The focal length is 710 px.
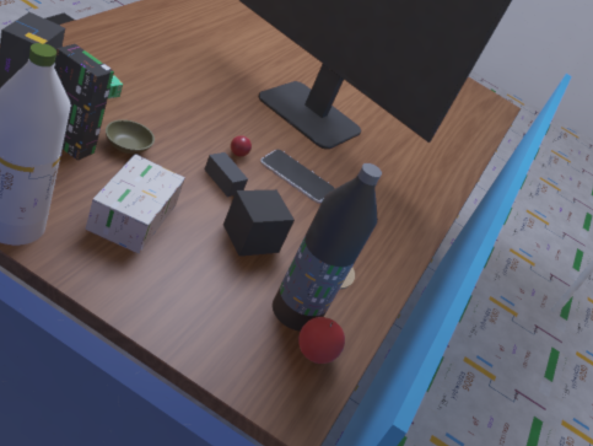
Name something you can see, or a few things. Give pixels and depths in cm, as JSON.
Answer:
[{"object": "box", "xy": [258, 221], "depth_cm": 119.9}, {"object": "bottle", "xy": [328, 250], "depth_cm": 105.3}, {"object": "monitor", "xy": [365, 7], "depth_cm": 148.7}]

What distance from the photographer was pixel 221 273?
1.202m

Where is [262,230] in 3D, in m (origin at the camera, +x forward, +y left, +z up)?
(1.219, 0.057, -0.012)

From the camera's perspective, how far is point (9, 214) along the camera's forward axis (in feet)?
3.476

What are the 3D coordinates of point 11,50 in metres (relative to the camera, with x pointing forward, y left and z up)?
(1.195, 0.456, 0.278)

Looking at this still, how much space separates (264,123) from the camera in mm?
1584

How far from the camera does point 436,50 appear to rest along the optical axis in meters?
1.423

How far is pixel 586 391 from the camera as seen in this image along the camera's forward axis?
2.311m

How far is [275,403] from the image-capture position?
1047 mm

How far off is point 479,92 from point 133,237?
1.356 metres

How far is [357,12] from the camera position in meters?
1.502

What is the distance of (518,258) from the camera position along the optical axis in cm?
275.3
